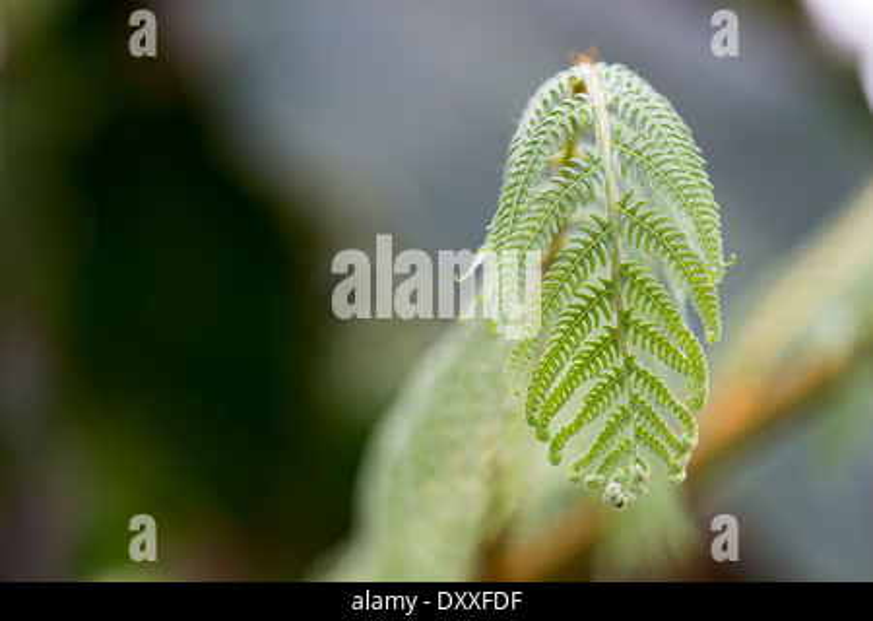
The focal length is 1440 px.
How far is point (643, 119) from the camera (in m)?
0.31
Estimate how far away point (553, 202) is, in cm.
29.7
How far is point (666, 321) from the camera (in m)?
0.29
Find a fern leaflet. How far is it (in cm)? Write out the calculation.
Pixel: (610, 276)
Edge pixels: (598, 63), (625, 505)
Span in the image = √((625 - 598)² + (505 - 63)²) = 443 px
Actual span ≈ 9.0 cm
Depth = focal length · actual span / span in the image = 1440 · 9.0 / 443 = 29.3 cm
